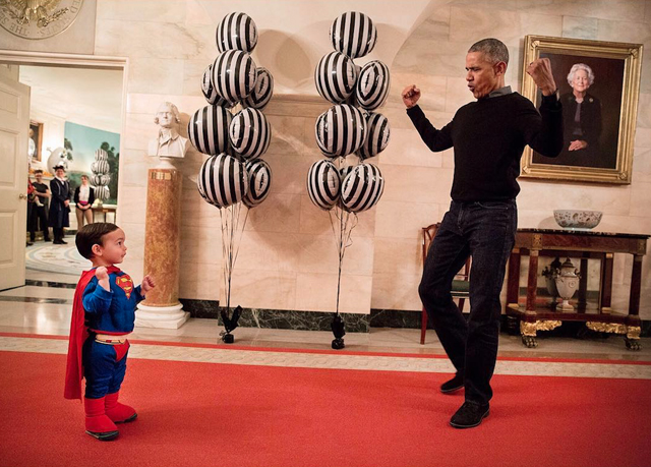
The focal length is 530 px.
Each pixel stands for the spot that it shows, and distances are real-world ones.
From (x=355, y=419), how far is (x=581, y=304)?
10.5 ft

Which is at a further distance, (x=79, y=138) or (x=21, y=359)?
(x=79, y=138)

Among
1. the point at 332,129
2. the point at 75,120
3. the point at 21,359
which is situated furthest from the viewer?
the point at 75,120

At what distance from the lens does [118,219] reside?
14.9 feet

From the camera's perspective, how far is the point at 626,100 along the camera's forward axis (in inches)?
185

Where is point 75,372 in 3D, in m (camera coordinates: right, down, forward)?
(-0.92, 0.51, 1.94)

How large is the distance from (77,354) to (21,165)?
419 centimetres

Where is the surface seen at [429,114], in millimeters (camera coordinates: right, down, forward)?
(912, -1041, 4625)

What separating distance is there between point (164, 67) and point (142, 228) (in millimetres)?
1378

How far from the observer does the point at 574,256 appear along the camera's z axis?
4543 mm

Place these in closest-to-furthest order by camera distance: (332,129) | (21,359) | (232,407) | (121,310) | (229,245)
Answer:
(121,310) → (232,407) → (21,359) → (332,129) → (229,245)

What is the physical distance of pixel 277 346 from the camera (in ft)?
11.8

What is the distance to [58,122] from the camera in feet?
44.4

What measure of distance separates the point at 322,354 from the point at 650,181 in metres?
3.50

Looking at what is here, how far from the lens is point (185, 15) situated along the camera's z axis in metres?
4.48

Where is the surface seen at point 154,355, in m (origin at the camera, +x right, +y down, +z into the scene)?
(-1.01, 0.72, 3.13)

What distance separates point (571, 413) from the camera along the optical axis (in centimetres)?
245

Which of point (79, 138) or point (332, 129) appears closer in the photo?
point (332, 129)

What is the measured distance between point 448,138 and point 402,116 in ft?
6.86

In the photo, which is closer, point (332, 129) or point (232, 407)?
point (232, 407)

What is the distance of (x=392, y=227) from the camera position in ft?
15.2

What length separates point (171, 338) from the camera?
370 cm

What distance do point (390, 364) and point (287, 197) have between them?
5.21 feet
